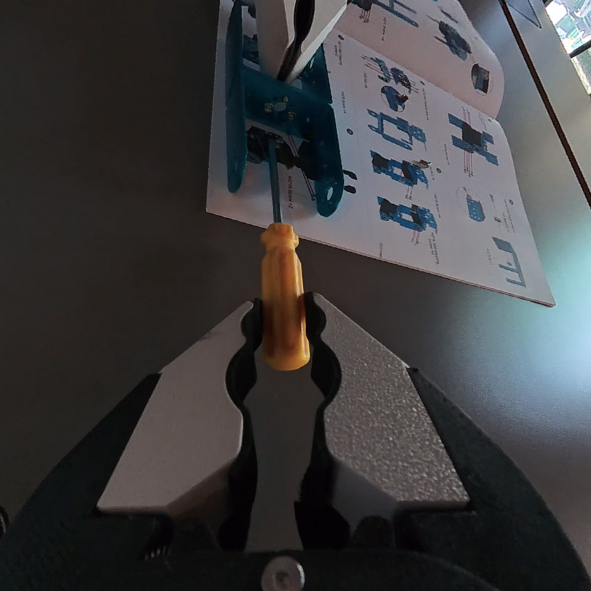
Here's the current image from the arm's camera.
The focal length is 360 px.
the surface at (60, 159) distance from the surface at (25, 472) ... 12.4 cm
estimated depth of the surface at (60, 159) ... 15.6 cm
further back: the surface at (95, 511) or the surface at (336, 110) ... the surface at (336, 110)
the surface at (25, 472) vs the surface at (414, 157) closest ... the surface at (25, 472)
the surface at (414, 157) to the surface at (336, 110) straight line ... 7.1 cm
